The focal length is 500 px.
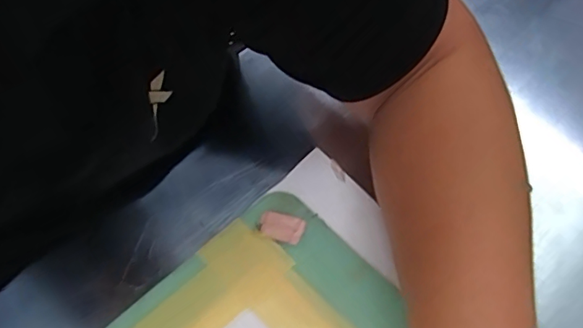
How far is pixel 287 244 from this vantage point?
35.1 centimetres

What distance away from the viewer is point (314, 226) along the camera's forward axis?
1.181 feet

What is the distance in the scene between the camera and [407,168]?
12.47 inches

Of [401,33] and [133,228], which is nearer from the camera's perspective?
[401,33]

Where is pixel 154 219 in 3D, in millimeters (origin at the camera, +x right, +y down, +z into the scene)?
(-101, 41, 364)

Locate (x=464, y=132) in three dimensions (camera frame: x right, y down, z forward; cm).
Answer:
(10.6, -1.9, 30.2)

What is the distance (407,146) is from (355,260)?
0.09 metres

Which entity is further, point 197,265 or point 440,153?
point 197,265

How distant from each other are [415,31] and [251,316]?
0.21 m

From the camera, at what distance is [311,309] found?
330 millimetres

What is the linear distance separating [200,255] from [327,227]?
94 mm

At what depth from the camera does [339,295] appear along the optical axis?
33.6 cm

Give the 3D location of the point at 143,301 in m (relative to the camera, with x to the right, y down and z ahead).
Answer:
(-0.101, 0.093, 0.336)

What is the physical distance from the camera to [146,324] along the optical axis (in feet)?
1.07

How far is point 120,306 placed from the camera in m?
0.33

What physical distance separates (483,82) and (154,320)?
0.26 m

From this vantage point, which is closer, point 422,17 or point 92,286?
point 422,17

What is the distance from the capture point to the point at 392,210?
0.32 metres

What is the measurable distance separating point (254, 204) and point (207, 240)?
43 mm

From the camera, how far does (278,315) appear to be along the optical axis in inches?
12.91

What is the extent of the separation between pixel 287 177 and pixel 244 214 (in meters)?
0.04
